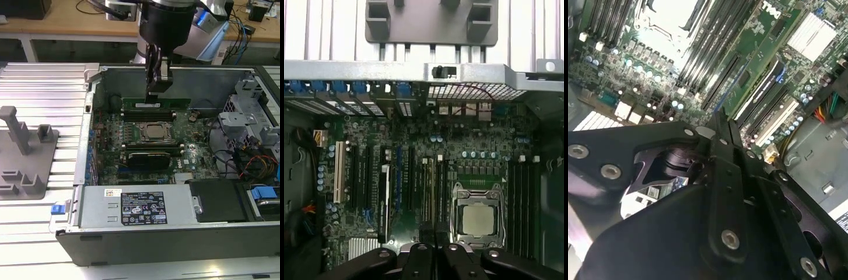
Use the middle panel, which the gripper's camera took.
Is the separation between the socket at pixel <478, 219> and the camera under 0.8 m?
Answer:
Yes.
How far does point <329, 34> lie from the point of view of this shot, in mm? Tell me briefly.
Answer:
The estimated depth of point <329, 34> from the camera is 364 mm.
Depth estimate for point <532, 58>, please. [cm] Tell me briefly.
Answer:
Measured from the camera, point <532, 58> is 36.8 cm away.
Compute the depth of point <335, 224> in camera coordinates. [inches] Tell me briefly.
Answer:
The distance between the lens and point <335, 224> is 12.8 in.
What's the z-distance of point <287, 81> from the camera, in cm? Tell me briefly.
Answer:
Point <287, 81> is at a depth of 21.8 cm.
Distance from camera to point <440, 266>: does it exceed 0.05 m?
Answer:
Yes.
